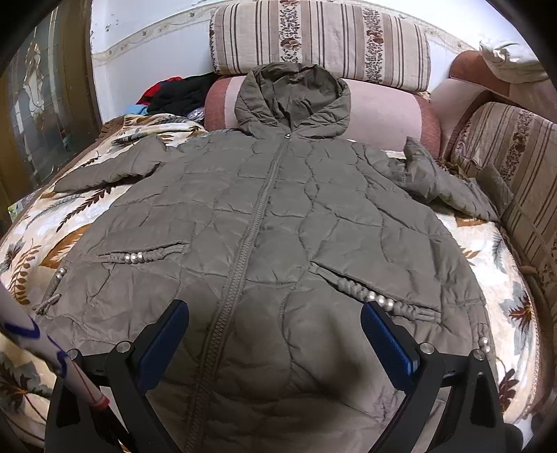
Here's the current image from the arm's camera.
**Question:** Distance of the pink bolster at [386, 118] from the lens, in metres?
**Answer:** approx. 0.50 metres

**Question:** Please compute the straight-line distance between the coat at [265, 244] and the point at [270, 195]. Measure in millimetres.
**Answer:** approx. 95 millimetres

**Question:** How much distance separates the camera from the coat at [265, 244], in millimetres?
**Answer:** approx. 213 millimetres

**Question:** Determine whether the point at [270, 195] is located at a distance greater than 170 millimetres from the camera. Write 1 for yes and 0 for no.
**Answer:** 1

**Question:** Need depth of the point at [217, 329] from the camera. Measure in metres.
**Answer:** approx. 0.14 metres

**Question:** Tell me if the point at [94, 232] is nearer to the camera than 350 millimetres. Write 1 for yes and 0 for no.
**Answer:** 1

